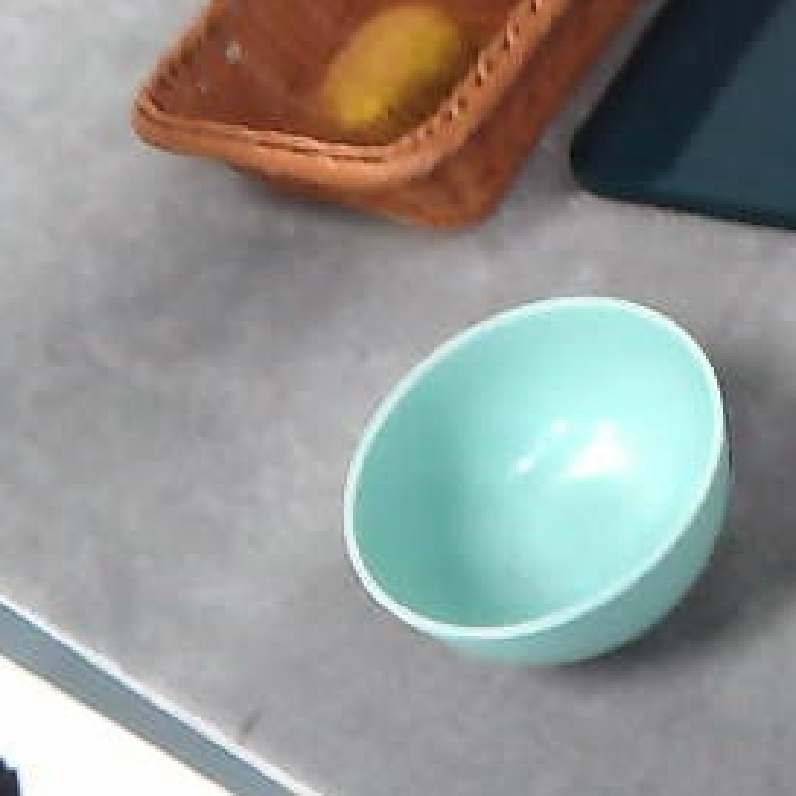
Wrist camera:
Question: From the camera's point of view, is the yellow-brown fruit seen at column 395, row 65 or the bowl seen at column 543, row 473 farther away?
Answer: yellow-brown fruit

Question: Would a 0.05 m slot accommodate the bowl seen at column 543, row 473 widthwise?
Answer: Nope.

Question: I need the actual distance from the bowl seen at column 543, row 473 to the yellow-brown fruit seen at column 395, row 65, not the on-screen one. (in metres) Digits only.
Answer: 0.198

